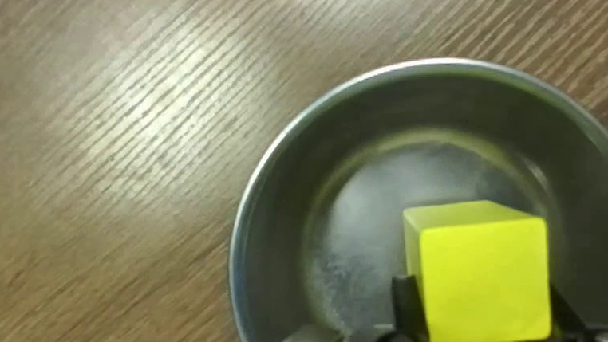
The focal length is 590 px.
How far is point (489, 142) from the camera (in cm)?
20.2
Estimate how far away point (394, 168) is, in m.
0.206
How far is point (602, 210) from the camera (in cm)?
19.3
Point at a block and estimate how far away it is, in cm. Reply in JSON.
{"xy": [485, 283], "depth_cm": 14.1}
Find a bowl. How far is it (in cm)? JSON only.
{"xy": [361, 229], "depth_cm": 21.0}
